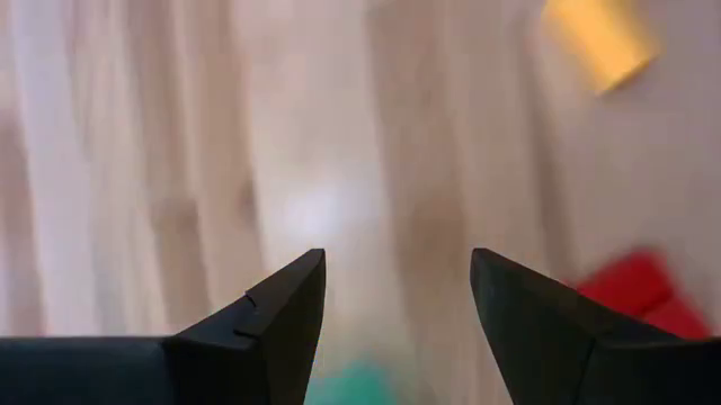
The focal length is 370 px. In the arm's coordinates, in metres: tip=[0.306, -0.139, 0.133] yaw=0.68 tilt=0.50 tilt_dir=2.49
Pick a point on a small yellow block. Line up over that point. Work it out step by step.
Small yellow block: at (604, 33)
Going straight down, the gripper lands at: (405, 261)
Error right in the image ≈ 0.107 m
Error up in the image ≈ 0.120 m
Image right, in the arm's axes = (cos(yaw), sin(yaw)) = (cos(0.68), sin(0.68)) = (0.778, 0.629)
Image up, in the arm's axes = (-sin(yaw), cos(yaw)) = (-0.629, 0.778)
Move = error right · image right + error up · image up = 0.107 · (0.778, 0.629) + 0.120 · (-0.629, 0.778) = (0.008, 0.161) m
New position = tip + move = (0.306, -0.139) + (0.008, 0.161) = (0.314, 0.022) m
Length of the move = √(0.008² + 0.161²) = 0.161 m
Lined up before the move (within 0.02 m)? 0.161 ≥ 0.02, so no
